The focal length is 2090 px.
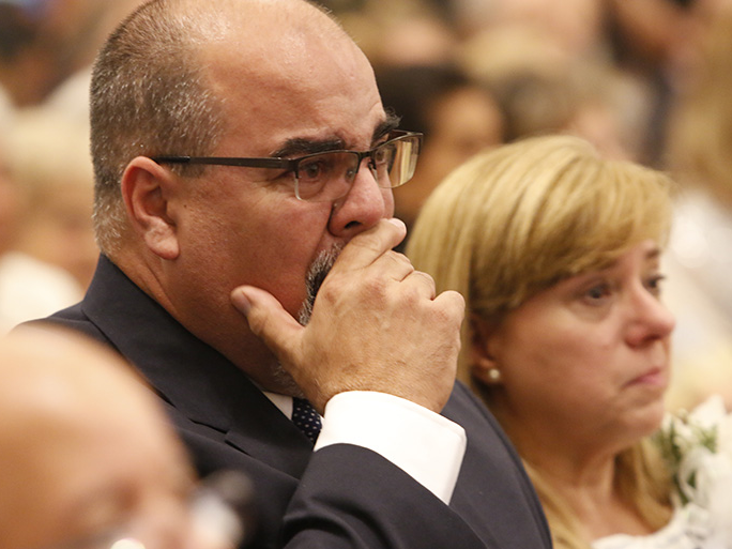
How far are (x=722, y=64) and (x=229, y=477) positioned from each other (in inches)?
282

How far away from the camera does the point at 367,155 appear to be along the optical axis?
3.34m

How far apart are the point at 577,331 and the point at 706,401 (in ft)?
3.64

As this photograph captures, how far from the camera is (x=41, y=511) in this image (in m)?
1.11

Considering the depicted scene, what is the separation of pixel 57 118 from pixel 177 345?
4.32 m

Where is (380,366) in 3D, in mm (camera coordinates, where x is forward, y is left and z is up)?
(3029, -21, -133)

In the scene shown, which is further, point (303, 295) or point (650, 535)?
point (650, 535)

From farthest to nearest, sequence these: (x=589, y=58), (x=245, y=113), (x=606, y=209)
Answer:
1. (x=589, y=58)
2. (x=606, y=209)
3. (x=245, y=113)

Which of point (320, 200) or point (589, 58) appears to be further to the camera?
point (589, 58)

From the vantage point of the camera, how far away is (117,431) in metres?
1.17

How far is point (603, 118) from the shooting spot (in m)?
8.72

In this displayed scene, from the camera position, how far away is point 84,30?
767 cm

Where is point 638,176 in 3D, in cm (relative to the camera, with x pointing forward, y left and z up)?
(455, -59, 21)

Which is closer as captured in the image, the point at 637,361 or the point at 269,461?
the point at 269,461

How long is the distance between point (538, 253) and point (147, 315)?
1235mm

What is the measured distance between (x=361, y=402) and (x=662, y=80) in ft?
23.1

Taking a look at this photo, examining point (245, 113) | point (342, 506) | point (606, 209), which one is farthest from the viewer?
point (606, 209)

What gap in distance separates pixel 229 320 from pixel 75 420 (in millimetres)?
2135

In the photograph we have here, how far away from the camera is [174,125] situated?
3.24m

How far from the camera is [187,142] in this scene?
324 cm

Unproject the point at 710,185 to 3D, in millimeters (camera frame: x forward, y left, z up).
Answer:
(7789, -1282, 331)

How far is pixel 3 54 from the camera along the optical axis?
7.49 meters

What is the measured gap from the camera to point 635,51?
391 inches
